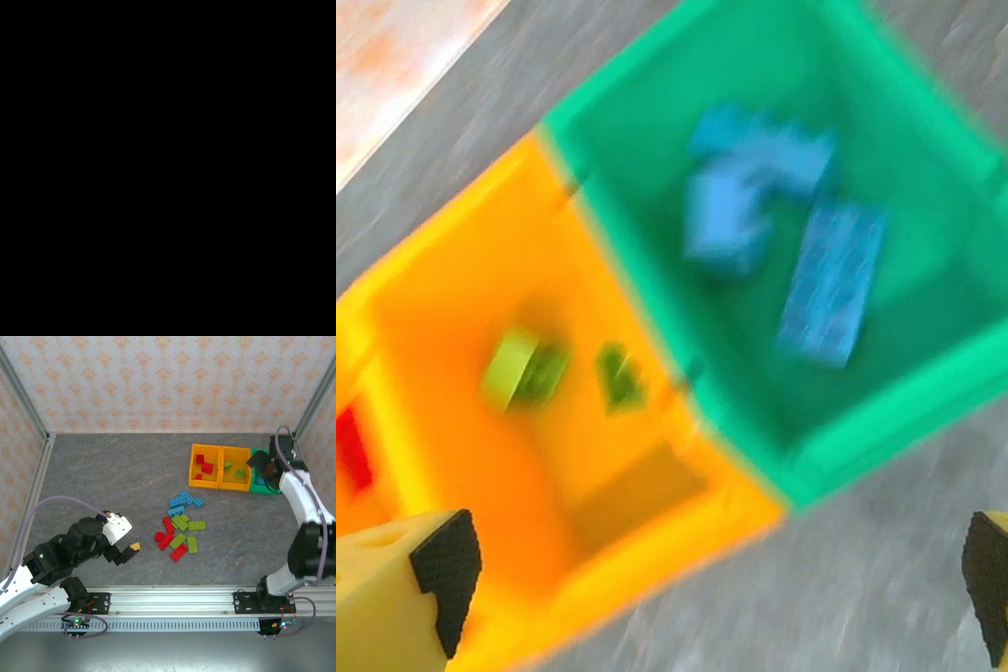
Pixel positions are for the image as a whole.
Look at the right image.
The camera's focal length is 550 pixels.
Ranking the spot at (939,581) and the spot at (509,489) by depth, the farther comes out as the spot at (509,489).
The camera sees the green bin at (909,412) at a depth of 18.8 centimeters.
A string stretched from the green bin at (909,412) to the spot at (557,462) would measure 17.9 centimeters.
